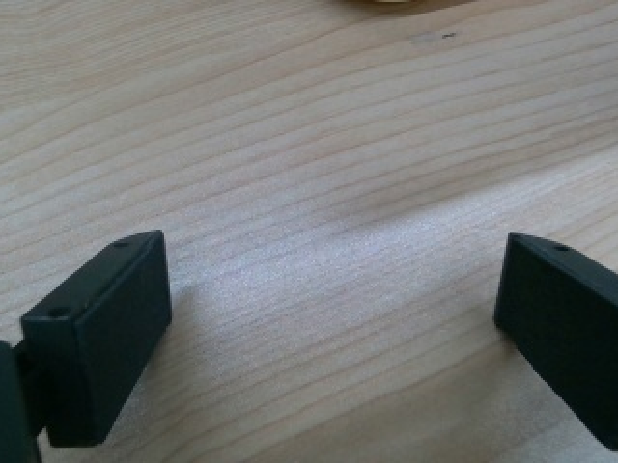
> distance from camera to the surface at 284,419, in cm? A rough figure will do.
9 cm
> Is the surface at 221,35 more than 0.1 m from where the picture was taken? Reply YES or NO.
YES
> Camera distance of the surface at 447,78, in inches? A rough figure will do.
6 in
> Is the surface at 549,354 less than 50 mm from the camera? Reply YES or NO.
NO
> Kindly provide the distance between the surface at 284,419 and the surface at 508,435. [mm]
48 mm
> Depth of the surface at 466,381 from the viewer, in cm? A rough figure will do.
10 cm
